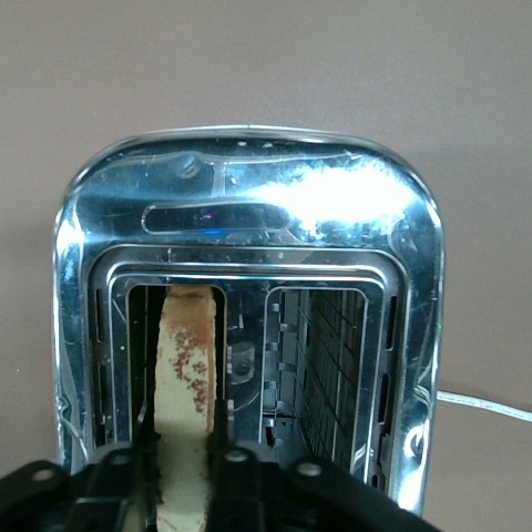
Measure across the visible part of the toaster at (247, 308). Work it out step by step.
Real size ≈ 14.6 cm
Edge pixels: (53, 287), (440, 330)
Size in pixels = √((440 − 53)² + (330 − 287)²) = 389 px
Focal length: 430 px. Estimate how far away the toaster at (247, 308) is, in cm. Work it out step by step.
Distance = focal length × real size ÷ size in pixels = 430 × 14.6 ÷ 389 = 16.1 cm
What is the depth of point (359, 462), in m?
0.17
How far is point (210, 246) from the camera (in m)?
0.15
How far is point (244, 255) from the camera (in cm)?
15.4
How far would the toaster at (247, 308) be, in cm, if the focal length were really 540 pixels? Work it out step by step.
Distance = focal length × real size ÷ size in pixels = 540 × 14.6 ÷ 389 = 20.3 cm
